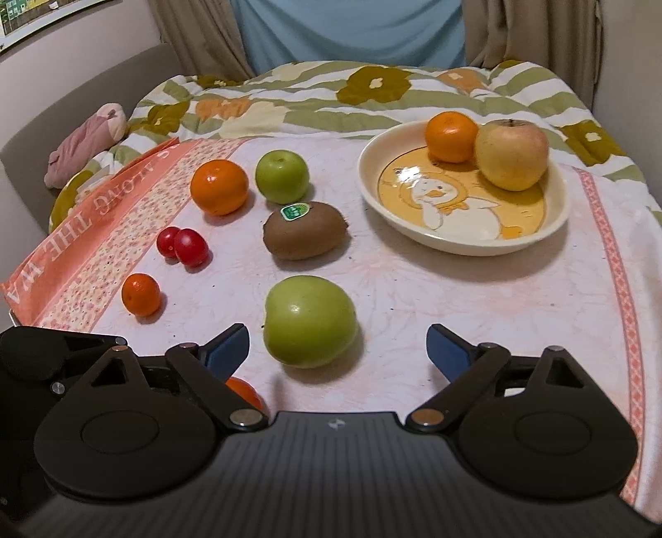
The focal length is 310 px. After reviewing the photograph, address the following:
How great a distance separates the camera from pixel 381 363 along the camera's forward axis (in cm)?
18.0

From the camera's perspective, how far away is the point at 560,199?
0.692 ft

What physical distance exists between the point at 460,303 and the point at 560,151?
2.119 feet

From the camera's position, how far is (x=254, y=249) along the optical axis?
0.265 metres

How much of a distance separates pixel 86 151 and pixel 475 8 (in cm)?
156.4

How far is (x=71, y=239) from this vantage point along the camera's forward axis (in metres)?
0.296

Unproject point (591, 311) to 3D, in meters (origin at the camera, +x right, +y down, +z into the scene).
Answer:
(0.191, 0.041, 0.168)

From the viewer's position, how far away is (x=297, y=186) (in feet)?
0.917

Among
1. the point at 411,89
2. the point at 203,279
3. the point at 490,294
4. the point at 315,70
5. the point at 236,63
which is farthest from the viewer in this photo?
the point at 236,63

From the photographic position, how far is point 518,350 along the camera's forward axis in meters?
0.166

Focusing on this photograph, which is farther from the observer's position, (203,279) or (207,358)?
(203,279)

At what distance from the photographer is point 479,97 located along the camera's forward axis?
0.736 meters

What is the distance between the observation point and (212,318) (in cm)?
22.3

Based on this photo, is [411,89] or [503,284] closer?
[503,284]

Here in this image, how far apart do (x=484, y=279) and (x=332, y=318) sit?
11.9cm

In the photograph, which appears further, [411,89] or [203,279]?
[411,89]

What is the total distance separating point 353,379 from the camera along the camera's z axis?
0.176m

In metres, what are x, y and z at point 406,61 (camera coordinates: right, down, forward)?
(0.351, -0.944, 1.260)

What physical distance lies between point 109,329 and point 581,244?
436 mm

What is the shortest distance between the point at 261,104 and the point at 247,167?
752mm

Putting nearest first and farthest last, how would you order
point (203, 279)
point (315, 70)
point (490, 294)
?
point (490, 294), point (203, 279), point (315, 70)

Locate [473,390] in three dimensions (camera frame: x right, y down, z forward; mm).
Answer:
(34, 33, 65)

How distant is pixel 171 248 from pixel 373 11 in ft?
4.812
